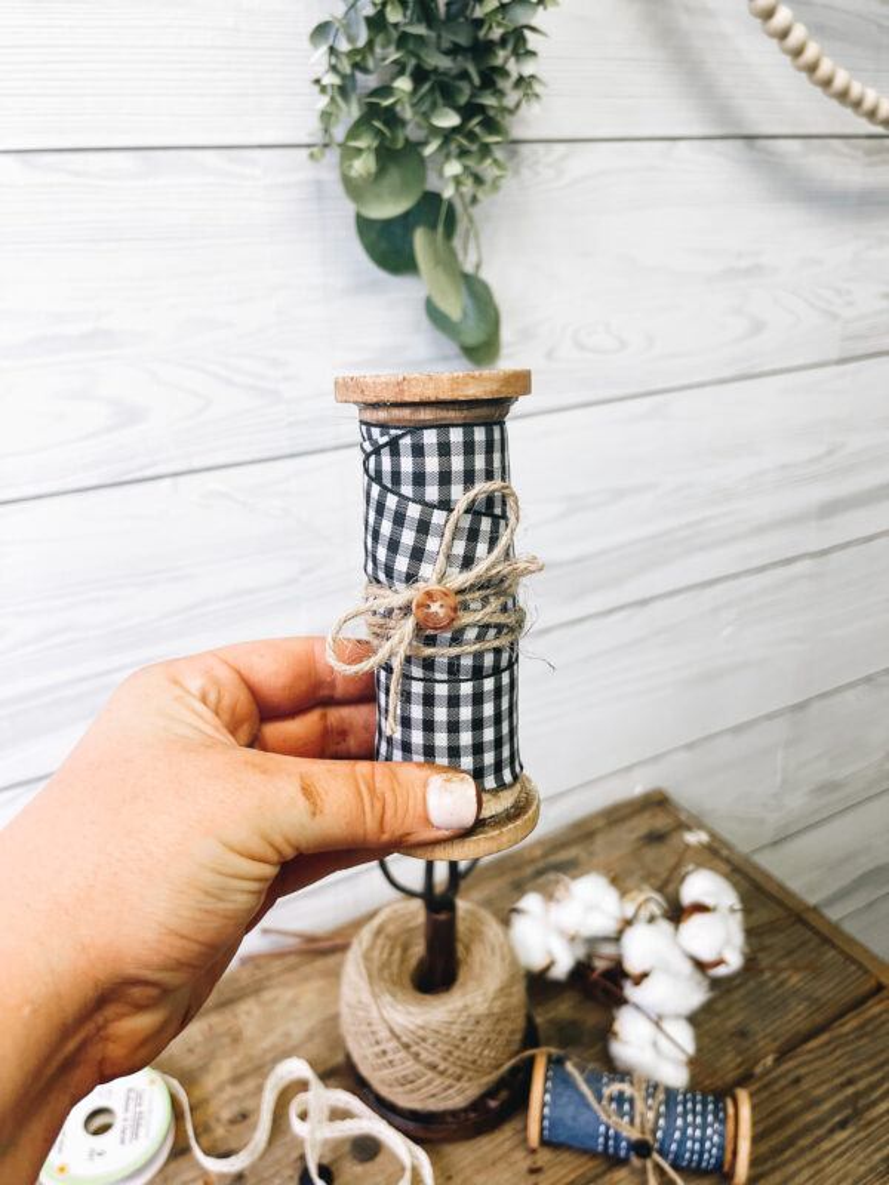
### What distance is the jute twine at (x=470, y=591) from the camera at (cm)? Digits only.
29.4

### Compute the depth of the black and white gingham ribbon at (x=406, y=554) in camera coordinates. Measure in cm. Digits only.
29.7

### Need depth of the wooden spool at (x=431, y=411) from the camera. Measure in cm. Digits only.
28.2

### Pixel (x=150, y=283) is it farther from camera than the spool of ribbon at (x=443, y=585)? Yes or no?
Yes.

### From the camera, how far is pixel (x=338, y=733) (cm)? Digits only.
39.1

### At what distance from the camera does pixel (x=449, y=748) appear (cm)? Digits only.
30.8

### Work out how far pixel (x=517, y=298) is from the camera's viewpoint. Measure in cm. Digits only.
43.2

### For the log: distance between the spool of ribbon at (x=443, y=585) and pixel (x=338, y=733) (cm)? Digits only.
12.0

